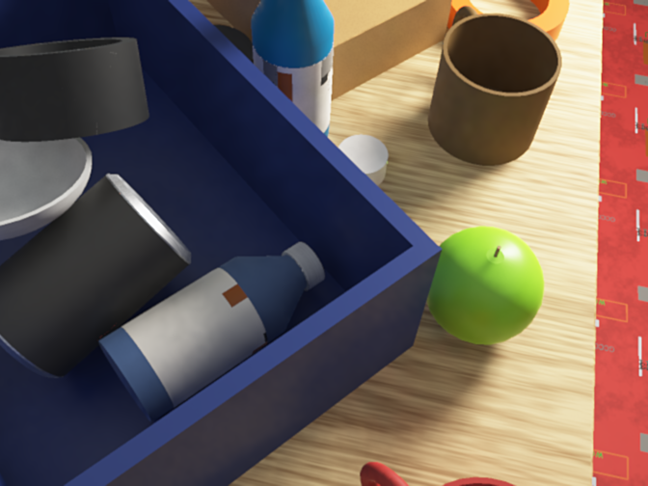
Input: Work out how far the mug located at (497, 67) is from the can located at (79, 279). Report lengths in inches. Digits only.
Output: 14.8
Input: What's the camera depth reading for the mug located at (497, 67)? Report lengths in inches. Digits only.
Output: 23.8
Input: State how much farther from the camera the point at (145, 73) is than the bottle located at (209, 327). Report lengths in inches. Digits only.
Output: 7.4
Input: Need depth of the point at (343, 237) from the camera. Report lengths in inches. Digits only.
Output: 18.3
Input: What distance is the can located at (79, 279) from the camera at? Report lengths in inches. Digits only.
Output: 16.5
Input: Give the depth of the point at (240, 189) relative to the camera. Report lengths in inches. Digits only.
Output: 22.0
Input: Work out how far the point at (78, 470) is from the camera's viewpoint. Report lengths in inches. Digits only.
Output: 17.3
Input: Is it the point at (571, 279) or the point at (2, 117) that's closer to the camera?
Output: point at (2, 117)
